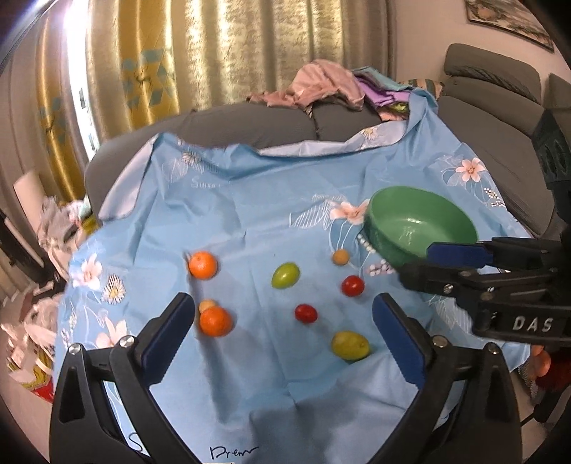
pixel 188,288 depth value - 11.0 in.
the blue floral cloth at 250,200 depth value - 19.4 in.
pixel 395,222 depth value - 15.4 in.
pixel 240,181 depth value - 23.0 in.
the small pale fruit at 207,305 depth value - 10.5 in.
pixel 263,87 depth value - 34.5 in.
